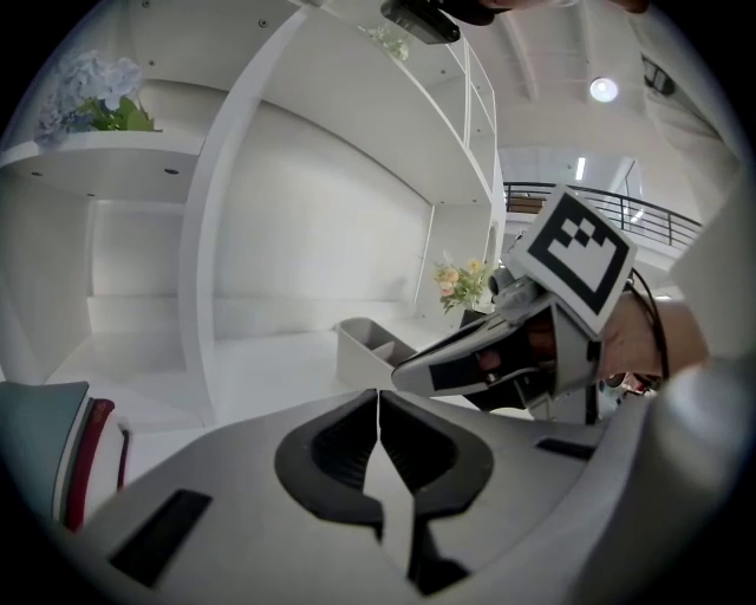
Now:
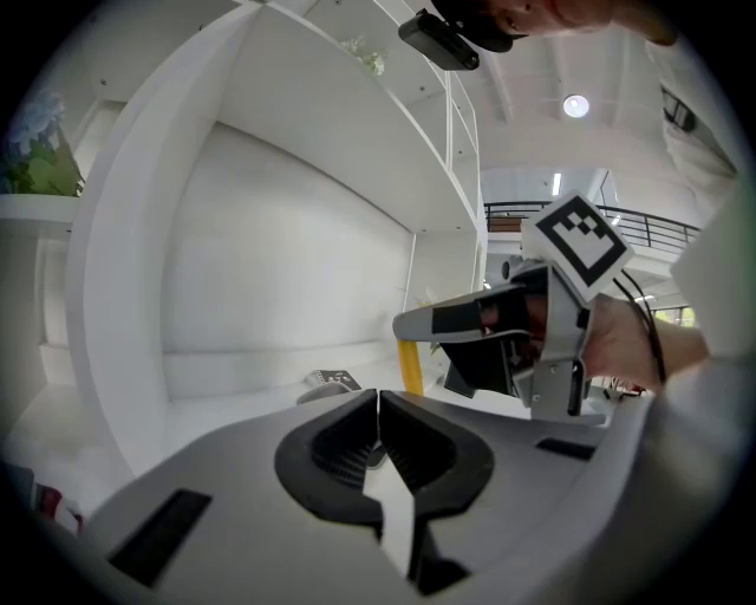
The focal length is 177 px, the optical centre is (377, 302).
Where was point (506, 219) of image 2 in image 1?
[526, 199]
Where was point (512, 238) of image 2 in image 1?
[529, 219]
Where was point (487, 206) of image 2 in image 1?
[507, 185]
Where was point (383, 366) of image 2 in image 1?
[401, 324]
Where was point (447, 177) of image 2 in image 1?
[464, 154]
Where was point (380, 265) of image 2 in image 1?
[401, 232]
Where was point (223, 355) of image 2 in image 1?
[265, 300]
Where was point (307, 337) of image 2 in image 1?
[336, 291]
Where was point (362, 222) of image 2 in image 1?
[385, 192]
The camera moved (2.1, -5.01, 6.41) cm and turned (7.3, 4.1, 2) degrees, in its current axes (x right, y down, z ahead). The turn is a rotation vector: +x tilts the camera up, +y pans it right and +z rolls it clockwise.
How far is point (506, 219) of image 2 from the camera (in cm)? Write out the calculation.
Match in image 1: (526, 199)
Lens distortion: too large to triangulate
Estimated depth ≈ 363.5 cm
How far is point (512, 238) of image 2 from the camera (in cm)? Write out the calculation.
Match in image 1: (529, 219)
Lens distortion: too large to triangulate
Estimated depth ≈ 340.2 cm
